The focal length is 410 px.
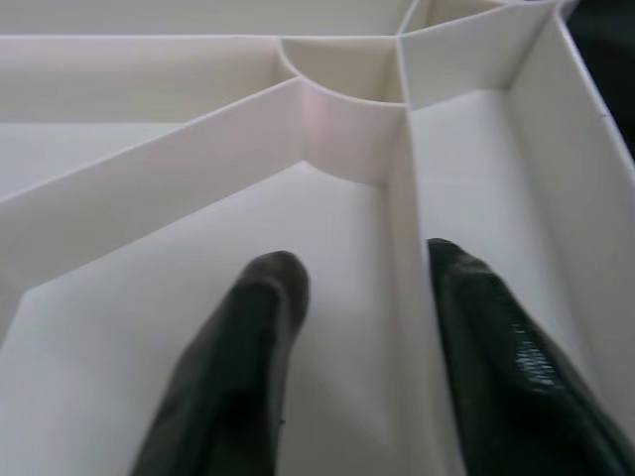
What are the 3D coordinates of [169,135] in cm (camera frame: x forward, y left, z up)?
(11.8, 4.4, 2.9)

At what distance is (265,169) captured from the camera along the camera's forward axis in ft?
0.47

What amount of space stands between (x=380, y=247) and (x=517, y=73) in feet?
0.32

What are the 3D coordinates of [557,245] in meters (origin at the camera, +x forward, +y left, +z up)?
(0.127, -0.075, -0.003)

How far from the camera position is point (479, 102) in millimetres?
163

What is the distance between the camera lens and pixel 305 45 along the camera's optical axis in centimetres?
13.4

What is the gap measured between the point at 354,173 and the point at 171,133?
6.1 centimetres

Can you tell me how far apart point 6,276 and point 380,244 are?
111 millimetres

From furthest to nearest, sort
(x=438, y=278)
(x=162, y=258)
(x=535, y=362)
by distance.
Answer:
(x=162, y=258) → (x=438, y=278) → (x=535, y=362)

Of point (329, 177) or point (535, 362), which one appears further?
point (329, 177)

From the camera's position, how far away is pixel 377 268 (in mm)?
124

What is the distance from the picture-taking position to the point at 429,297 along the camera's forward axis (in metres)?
0.09

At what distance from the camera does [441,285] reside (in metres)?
0.08

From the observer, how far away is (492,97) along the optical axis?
0.16 m

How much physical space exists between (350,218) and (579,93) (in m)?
0.08

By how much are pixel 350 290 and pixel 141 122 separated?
0.10 metres

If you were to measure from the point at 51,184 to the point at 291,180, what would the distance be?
73 mm

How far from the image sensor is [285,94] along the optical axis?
12.8 centimetres

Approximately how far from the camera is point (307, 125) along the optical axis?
0.14 m

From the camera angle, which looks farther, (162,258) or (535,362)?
(162,258)

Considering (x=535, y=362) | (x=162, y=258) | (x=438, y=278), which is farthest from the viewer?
(x=162, y=258)

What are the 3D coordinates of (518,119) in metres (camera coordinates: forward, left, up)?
(0.157, -0.077, 0.045)

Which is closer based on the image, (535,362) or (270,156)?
(535,362)
